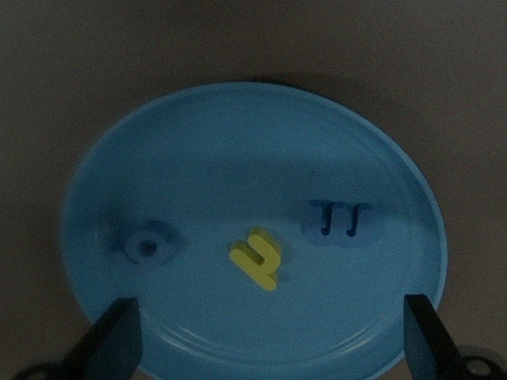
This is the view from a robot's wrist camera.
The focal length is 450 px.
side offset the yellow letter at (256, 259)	1.4 cm to the left
